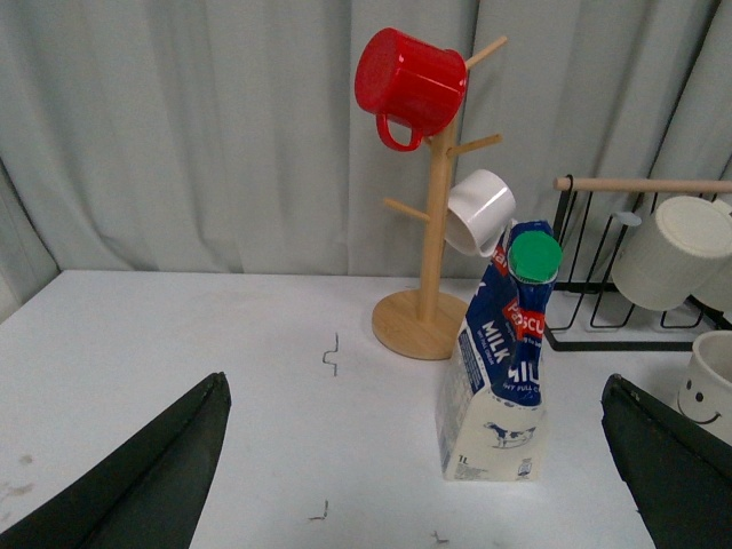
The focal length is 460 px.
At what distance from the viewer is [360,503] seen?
0.350m

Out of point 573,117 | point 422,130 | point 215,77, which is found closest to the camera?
point 422,130

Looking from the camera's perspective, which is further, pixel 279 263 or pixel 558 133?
pixel 279 263

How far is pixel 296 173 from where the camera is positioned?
0.530 meters

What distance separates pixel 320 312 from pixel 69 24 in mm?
394

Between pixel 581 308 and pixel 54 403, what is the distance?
59.0cm

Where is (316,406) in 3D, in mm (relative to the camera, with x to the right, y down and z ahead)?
(-47, 118, 433)

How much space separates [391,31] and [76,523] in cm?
37.3

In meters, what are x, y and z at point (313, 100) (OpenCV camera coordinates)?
(-0.055, -0.193, 0.485)

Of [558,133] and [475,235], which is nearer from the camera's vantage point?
[475,235]

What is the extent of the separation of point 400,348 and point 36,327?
0.422 metres

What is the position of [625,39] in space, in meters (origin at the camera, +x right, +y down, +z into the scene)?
(0.265, -0.248, 0.463)

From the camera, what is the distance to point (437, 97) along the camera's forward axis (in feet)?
1.189

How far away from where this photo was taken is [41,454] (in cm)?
38.1

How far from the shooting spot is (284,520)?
0.336 m

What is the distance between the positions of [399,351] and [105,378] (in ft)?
0.992

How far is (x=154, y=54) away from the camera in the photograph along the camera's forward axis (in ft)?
1.504

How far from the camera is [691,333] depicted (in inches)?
20.87

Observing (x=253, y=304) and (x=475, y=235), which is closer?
(x=475, y=235)

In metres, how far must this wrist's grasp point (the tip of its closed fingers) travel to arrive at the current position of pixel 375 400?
0.351

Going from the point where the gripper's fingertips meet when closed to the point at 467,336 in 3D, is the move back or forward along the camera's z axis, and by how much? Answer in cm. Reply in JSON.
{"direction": "forward", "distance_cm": 25.7}

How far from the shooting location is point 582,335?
52.5 centimetres

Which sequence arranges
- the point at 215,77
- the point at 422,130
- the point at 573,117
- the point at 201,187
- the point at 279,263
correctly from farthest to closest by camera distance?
the point at 279,263, the point at 201,187, the point at 573,117, the point at 215,77, the point at 422,130

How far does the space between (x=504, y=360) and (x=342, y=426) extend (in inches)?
6.93

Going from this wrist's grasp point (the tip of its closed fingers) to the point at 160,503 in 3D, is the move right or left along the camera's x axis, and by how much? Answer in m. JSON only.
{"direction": "left", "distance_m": 0.042}

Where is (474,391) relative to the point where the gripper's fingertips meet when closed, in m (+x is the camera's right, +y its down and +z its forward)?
(0.066, 0.054, 0.213)

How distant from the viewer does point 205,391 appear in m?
0.089
